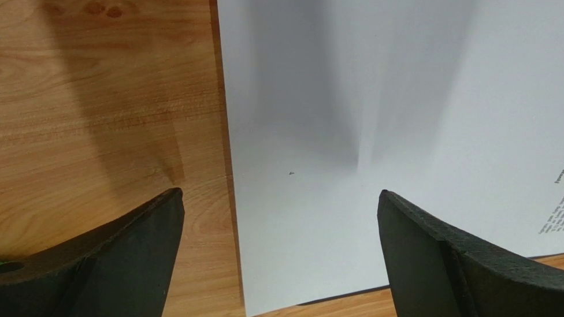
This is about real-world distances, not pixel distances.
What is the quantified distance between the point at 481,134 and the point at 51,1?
0.176m

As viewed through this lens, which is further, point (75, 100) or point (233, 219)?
point (233, 219)

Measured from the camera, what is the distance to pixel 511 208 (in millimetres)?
217

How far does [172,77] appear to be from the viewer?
12.6 cm

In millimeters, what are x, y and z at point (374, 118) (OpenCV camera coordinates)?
(38, -17, 155)

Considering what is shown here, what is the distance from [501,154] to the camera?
186 millimetres

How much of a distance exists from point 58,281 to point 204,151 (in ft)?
0.286

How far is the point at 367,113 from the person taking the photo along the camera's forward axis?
15.3 centimetres

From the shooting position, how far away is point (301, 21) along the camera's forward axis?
0.405ft

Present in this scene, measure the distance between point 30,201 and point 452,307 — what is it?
150mm

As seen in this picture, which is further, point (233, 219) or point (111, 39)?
point (233, 219)

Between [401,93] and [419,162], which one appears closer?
[401,93]

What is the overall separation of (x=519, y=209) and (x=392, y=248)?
137 mm

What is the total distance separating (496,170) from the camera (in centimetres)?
19.3

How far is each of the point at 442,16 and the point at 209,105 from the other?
90 mm

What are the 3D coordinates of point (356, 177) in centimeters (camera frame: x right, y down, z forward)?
(3.4, 0.9, 17.4)

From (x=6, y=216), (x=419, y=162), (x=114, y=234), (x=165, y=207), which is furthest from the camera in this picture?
(x=419, y=162)

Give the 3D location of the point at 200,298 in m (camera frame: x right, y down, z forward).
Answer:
(-0.045, 0.078, 0.208)

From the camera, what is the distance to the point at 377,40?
133 mm

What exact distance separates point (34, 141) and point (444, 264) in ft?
0.444

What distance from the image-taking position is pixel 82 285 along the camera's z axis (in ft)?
0.234

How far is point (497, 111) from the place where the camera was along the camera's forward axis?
6.58 inches

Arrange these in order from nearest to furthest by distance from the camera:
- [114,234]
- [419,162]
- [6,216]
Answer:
[114,234], [6,216], [419,162]
